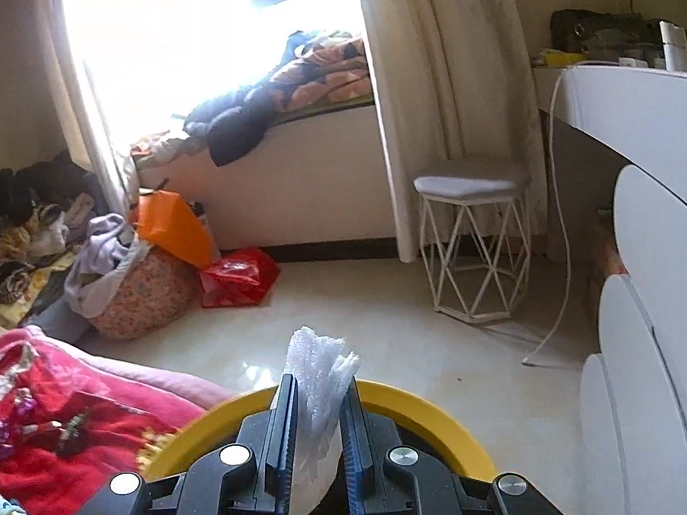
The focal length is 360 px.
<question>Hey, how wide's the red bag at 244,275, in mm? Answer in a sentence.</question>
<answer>Width-wise, the red bag at 244,275 comes in at 357 millimeters.</answer>
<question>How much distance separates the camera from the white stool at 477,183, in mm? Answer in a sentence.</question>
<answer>The estimated depth of the white stool at 477,183 from the camera is 826 millimeters.</answer>
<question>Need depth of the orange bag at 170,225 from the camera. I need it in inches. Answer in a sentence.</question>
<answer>From the viewpoint of this photo, the orange bag at 170,225 is 56.8 inches away.</answer>
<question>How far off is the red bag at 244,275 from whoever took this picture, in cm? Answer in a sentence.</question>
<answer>From where the picture was taken, the red bag at 244,275 is about 150.9 centimeters away.</answer>
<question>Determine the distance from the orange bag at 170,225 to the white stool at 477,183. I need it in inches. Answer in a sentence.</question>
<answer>The Euclidean distance from the orange bag at 170,225 to the white stool at 477,183 measures 48.1 inches.</answer>
